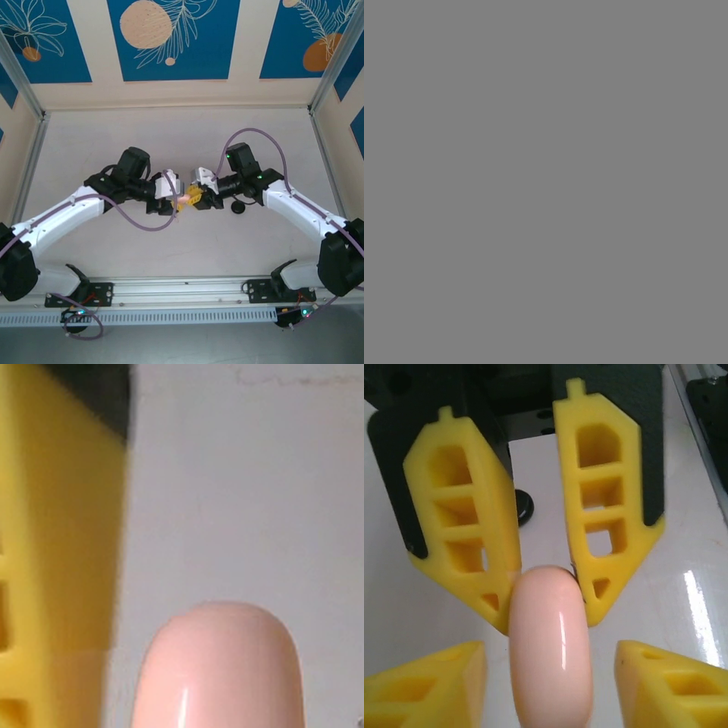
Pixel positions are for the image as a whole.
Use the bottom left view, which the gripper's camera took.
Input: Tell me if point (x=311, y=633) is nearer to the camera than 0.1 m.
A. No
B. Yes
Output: A.
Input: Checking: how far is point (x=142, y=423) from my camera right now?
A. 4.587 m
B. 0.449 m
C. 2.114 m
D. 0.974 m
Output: B.
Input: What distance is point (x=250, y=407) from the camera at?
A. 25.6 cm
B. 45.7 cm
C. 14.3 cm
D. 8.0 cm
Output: B.
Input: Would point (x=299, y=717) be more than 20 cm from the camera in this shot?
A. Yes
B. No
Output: B.
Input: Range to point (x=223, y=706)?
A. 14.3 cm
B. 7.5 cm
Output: B.
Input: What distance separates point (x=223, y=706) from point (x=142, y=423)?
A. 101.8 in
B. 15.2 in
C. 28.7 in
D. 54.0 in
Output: B.
